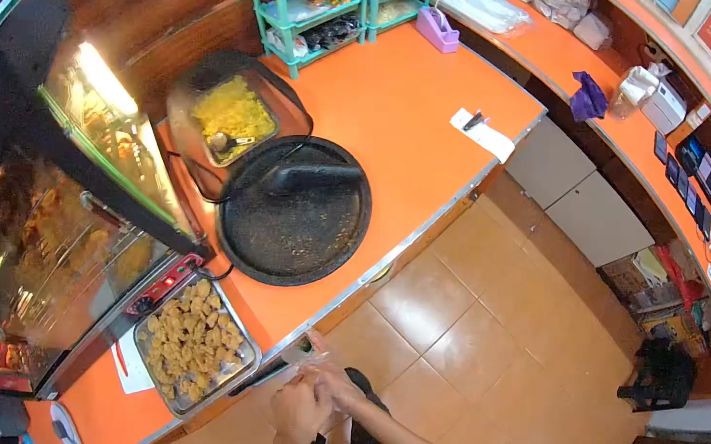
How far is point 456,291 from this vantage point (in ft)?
4.62

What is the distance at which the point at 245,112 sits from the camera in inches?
29.07

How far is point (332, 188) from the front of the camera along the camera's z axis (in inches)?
24.75

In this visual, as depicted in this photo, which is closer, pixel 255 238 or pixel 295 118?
pixel 255 238

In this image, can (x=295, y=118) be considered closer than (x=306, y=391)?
No

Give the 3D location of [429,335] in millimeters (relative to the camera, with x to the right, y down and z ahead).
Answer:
(350, 560, 1344)

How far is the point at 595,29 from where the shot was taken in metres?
0.79

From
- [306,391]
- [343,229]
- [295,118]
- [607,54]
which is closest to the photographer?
[306,391]

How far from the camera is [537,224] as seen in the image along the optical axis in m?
1.51

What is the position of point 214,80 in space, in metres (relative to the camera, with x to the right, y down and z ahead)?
(-0.435, -0.414, 0.747)

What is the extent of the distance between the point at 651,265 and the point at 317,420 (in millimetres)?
1798

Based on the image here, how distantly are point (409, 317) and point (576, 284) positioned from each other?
1.03 meters

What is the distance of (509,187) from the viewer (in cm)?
156.6

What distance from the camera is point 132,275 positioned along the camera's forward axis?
46.8cm

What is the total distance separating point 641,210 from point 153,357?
1.80m

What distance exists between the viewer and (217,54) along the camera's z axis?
0.73 metres

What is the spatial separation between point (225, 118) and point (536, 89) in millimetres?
1296

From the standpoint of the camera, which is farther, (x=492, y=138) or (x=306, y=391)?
(x=492, y=138)

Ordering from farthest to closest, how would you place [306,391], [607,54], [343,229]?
[607,54] > [343,229] > [306,391]

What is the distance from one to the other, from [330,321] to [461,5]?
4.426 ft

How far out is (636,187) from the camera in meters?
0.79

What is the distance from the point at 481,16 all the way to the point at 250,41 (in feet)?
2.63

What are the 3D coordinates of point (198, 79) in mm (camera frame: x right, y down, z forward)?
(-488, -419, 735)
